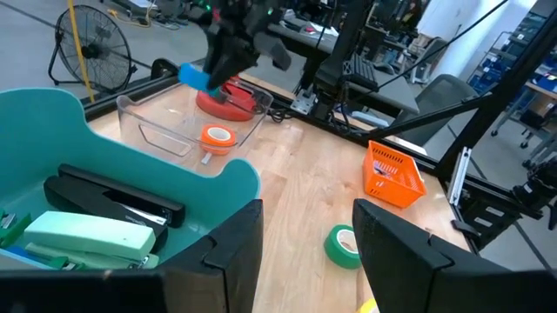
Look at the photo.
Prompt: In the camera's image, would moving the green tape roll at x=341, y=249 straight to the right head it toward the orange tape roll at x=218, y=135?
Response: no

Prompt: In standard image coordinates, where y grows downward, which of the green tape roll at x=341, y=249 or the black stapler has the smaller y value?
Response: the black stapler

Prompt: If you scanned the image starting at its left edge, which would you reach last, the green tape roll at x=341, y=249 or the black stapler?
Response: the green tape roll

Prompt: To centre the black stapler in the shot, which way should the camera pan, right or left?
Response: left

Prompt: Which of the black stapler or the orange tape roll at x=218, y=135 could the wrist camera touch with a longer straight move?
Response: the orange tape roll

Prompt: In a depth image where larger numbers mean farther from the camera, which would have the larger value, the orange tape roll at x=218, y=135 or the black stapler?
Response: the orange tape roll

